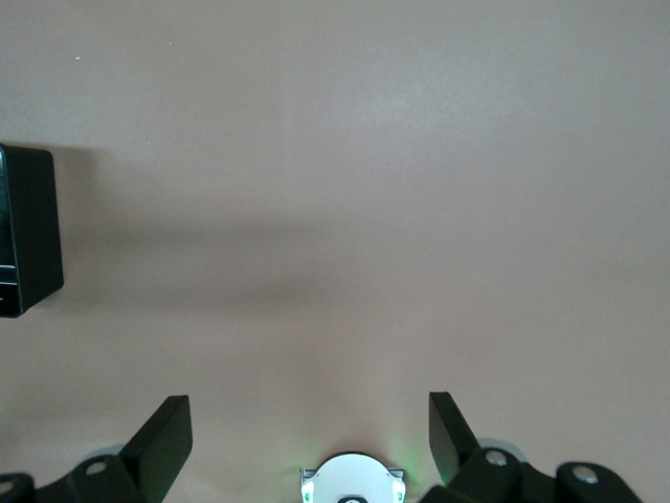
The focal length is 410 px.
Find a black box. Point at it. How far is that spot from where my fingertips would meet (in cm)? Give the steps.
Where the fingertips would meet: at (310, 400), depth ≈ 16.4 cm
Black box: at (31, 261), depth ≈ 55.7 cm
Ahead = object depth - fingertip depth = 55.7 - 16.4 = 39.3 cm
Right of the fingertips ≈ -41.4 cm
Down from the fingertips ≈ -4.8 cm
Distance = sqrt(ahead^2 + right^2 + down^2) = sqrt(39.3^2 + (-41.4)^2 + (-4.8)^2) = 57.3 cm
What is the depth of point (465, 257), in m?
0.629
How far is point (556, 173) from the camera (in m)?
0.594
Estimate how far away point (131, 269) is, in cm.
65.1
